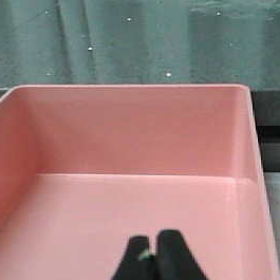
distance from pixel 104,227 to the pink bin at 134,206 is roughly 4cm
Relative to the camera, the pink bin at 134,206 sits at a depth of 49cm.
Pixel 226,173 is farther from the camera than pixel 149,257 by 43cm.
